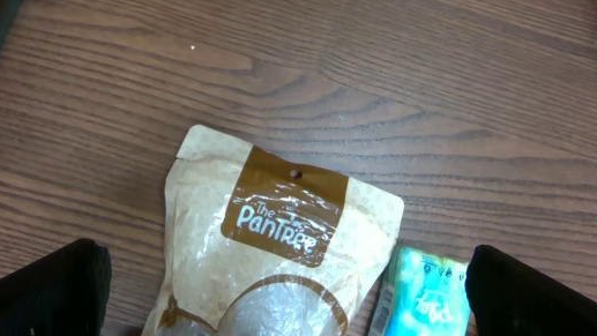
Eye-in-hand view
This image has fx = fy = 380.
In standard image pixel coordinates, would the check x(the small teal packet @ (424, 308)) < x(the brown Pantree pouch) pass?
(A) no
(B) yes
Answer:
(A)
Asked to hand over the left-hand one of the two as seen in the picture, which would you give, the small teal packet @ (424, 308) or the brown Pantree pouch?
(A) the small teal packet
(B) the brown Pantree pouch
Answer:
(B)
